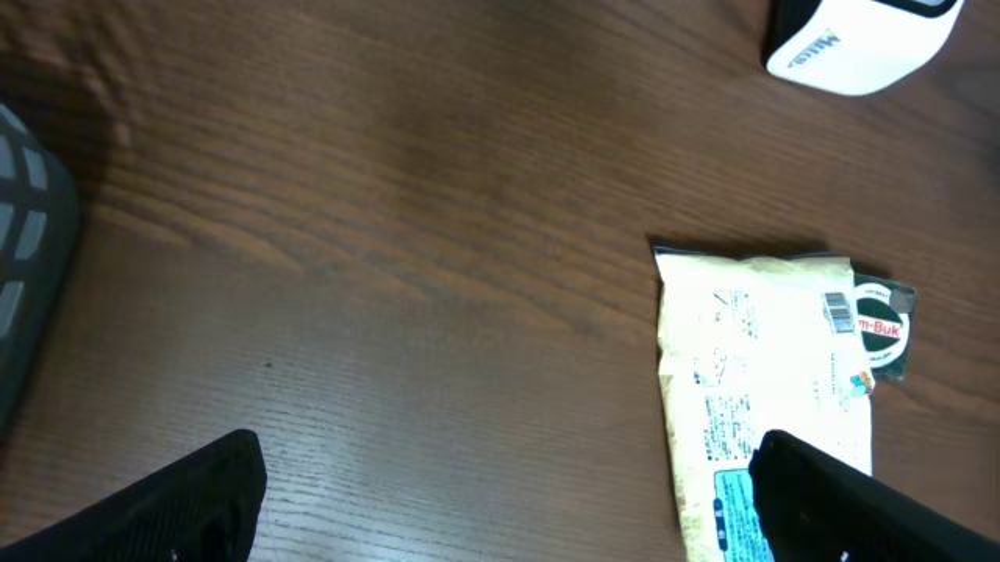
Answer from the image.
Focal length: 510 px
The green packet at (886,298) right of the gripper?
yes

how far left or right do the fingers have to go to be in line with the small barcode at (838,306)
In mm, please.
right by 198 mm

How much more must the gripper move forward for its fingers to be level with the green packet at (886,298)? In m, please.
0.221 m

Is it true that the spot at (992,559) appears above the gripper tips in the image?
no

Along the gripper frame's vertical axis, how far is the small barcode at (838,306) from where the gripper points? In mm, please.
down by 72 mm

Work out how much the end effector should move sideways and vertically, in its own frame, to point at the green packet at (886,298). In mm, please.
right by 251 mm and down by 83 mm

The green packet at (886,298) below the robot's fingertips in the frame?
no

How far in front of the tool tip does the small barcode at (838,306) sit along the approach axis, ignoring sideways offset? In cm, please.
19.1 cm

